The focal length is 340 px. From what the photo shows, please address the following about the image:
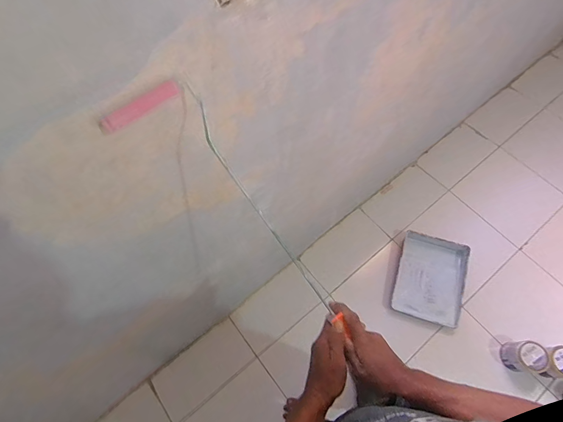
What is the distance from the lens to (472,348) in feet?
4.366

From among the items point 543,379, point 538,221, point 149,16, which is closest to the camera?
point 149,16

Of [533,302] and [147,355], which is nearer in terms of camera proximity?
[147,355]

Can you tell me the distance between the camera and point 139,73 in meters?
0.430

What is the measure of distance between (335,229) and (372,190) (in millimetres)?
269

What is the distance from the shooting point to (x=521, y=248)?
59.90 inches

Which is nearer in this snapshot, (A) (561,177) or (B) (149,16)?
(B) (149,16)

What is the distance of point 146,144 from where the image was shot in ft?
1.711

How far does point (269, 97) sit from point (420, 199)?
4.243 feet

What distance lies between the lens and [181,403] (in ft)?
4.423

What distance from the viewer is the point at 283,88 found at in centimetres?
62.5

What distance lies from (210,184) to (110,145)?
0.238 meters

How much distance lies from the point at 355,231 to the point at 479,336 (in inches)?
25.68

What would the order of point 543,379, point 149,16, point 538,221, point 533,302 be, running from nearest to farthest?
point 149,16 → point 543,379 → point 533,302 → point 538,221

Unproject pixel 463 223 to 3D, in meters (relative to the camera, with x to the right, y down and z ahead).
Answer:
(0.884, 0.059, 1.624)

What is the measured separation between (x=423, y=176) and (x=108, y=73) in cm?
159.3

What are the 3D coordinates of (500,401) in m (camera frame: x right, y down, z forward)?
(0.297, 0.258, 0.453)

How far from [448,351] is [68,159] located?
1.440 meters

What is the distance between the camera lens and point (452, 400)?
47.3 centimetres

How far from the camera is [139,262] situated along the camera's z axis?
776mm

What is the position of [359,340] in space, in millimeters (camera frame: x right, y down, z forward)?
(127, 210, 549)

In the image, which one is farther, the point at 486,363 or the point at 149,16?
the point at 486,363

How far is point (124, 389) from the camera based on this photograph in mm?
1289
